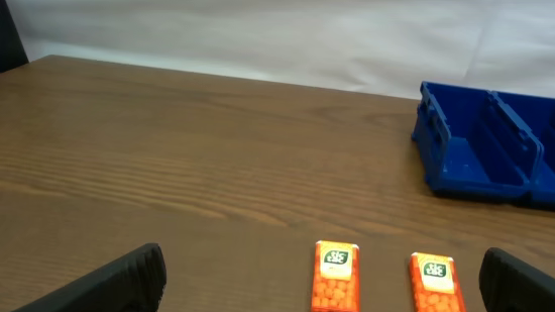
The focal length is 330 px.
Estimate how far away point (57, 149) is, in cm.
39.2
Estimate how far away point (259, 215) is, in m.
0.333
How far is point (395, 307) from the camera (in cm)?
26.1
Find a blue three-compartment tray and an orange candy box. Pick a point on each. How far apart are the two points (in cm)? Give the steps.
Blue three-compartment tray: at (539, 150), depth ~ 34.0 cm
Orange candy box: at (335, 290), depth ~ 25.6 cm
Difference across the image ~ 24.4 cm
Depth difference = 34.0 - 25.6 = 8.4 cm
Total distance = sqrt(difference across the image**2 + depth difference**2) = sqrt(24.4**2 + 8.4**2) = 25.8 cm
